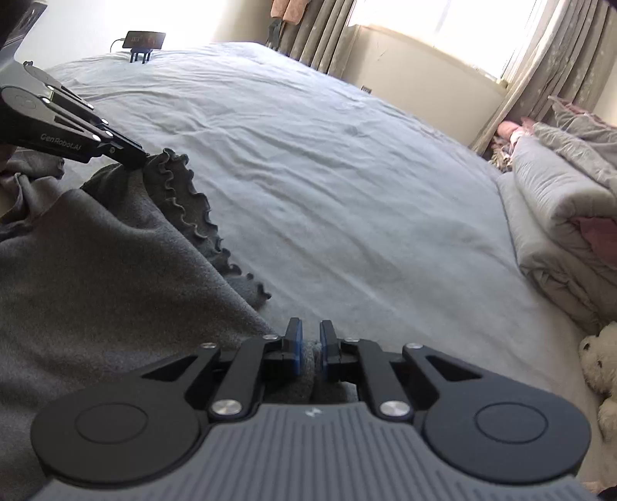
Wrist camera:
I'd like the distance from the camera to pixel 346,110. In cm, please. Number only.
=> 77.3
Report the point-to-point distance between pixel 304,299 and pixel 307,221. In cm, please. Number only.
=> 10.9
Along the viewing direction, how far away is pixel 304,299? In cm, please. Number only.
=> 25.0
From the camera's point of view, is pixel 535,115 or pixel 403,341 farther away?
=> pixel 535,115
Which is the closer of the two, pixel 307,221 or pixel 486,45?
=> pixel 307,221
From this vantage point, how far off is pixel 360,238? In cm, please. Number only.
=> 33.5
